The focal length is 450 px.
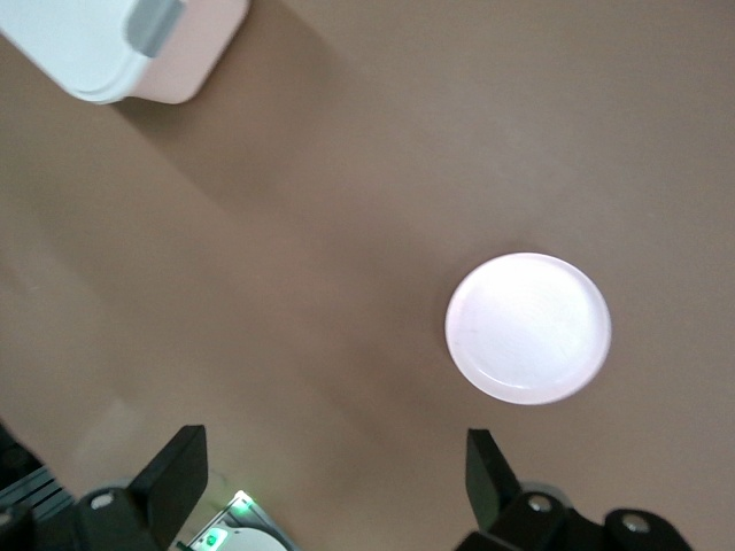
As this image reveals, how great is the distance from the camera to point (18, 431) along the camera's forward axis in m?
0.770

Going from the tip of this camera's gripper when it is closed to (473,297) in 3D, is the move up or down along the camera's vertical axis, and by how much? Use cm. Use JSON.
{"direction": "up", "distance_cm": 3.4}

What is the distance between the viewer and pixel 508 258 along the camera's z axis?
53.1cm

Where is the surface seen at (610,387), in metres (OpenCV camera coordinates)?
(0.289, 0.133, 0.532)

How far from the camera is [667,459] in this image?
1.731 ft

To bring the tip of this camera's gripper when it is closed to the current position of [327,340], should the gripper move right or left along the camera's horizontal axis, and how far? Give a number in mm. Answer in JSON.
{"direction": "left", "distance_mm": 47}

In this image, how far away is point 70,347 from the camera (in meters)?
0.717

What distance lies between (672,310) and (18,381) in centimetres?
99.2

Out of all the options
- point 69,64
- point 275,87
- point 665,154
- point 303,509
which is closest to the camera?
point 69,64

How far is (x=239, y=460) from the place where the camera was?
671 mm

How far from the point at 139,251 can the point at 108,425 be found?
29.9 centimetres

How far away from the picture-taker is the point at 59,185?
679mm

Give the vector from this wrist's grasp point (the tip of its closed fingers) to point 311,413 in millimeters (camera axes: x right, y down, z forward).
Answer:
(-72, 134, 467)

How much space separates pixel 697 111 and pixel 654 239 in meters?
0.140

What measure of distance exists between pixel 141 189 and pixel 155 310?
180mm

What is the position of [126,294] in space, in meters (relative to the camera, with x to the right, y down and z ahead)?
(-0.373, 0.026, 0.677)

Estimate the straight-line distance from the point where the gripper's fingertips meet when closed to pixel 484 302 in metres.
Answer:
0.415

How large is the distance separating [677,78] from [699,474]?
1.490 feet

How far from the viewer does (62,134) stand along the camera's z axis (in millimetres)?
665

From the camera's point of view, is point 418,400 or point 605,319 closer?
point 605,319

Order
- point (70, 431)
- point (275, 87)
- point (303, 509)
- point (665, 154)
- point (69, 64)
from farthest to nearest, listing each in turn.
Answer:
point (70, 431) → point (303, 509) → point (275, 87) → point (665, 154) → point (69, 64)

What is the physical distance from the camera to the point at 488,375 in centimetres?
55.8

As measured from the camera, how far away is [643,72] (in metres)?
0.478

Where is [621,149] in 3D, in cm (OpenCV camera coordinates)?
(28.2, -14.3, 49.4)

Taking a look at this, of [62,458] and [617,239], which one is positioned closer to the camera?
[617,239]

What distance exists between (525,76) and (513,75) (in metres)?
0.013

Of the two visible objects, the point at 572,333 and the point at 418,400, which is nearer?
the point at 572,333
